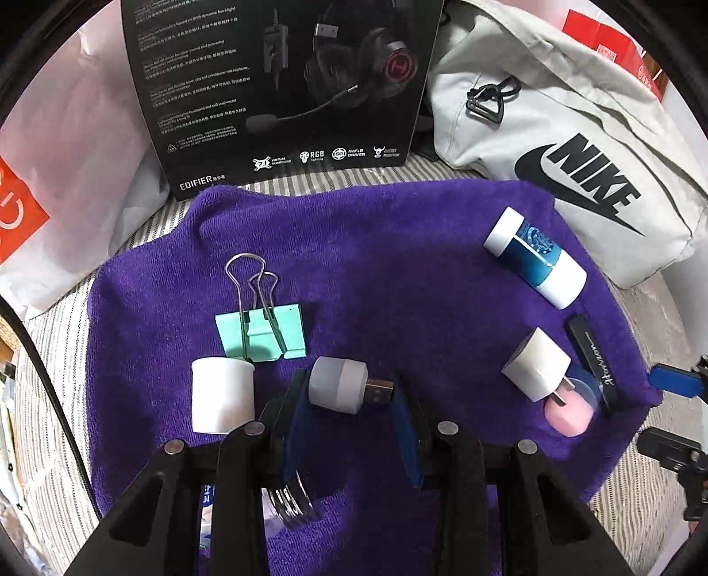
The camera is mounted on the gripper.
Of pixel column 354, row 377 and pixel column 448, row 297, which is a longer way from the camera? Pixel column 448, row 297
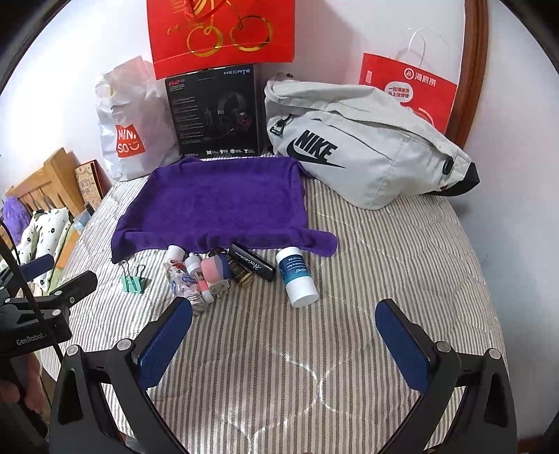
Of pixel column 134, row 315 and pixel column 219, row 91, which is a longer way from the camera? Pixel column 219, row 91
